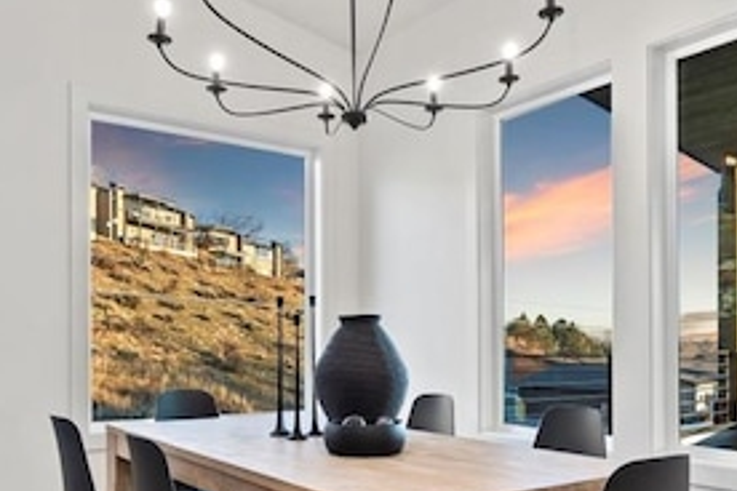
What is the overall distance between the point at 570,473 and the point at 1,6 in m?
3.53

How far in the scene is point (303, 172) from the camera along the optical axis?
5.14m

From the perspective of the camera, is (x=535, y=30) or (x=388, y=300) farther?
(x=388, y=300)

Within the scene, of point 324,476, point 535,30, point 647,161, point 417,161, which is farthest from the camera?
point 417,161

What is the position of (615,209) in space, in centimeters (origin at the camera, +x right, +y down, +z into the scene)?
(108, -14, 352)

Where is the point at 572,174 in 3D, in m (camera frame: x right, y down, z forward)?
(1.01, -0.33, 3.99)

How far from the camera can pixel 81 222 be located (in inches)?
162

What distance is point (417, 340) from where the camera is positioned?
4.64 meters

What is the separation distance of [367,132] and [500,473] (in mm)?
3498

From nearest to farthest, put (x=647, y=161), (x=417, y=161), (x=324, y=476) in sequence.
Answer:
(x=324, y=476) → (x=647, y=161) → (x=417, y=161)

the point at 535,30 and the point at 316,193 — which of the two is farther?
the point at 316,193

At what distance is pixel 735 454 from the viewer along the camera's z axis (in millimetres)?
3127

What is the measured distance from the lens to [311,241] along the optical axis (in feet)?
16.6

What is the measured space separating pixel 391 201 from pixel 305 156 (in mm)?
641

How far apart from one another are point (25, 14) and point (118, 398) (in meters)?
1.99

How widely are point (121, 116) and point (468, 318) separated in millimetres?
2167

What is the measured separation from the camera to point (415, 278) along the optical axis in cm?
470

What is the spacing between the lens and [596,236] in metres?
3.82

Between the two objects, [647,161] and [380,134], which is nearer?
[647,161]

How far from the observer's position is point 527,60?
4003 mm

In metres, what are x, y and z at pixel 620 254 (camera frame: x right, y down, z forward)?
(1.09, 0.05, 3.47)

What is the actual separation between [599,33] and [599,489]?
2408 mm

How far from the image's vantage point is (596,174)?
3.85m
